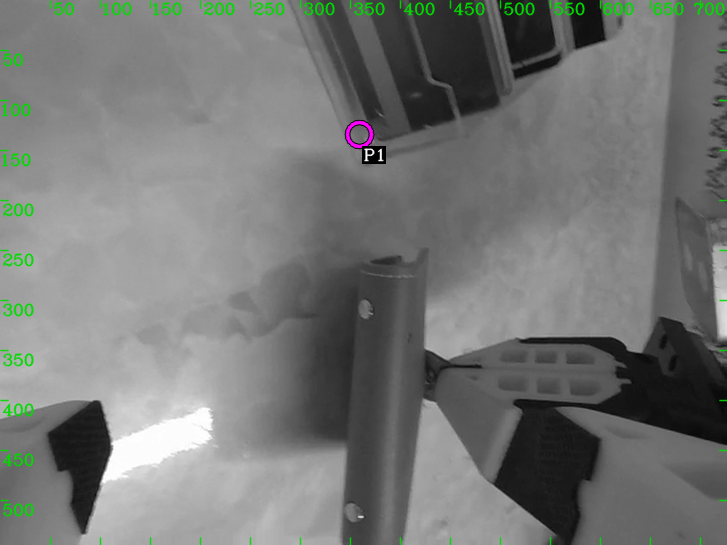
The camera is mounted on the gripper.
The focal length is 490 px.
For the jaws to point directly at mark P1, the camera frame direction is up.
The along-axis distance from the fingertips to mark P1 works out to 0.155 m.
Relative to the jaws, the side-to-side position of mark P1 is 0.016 m to the right.
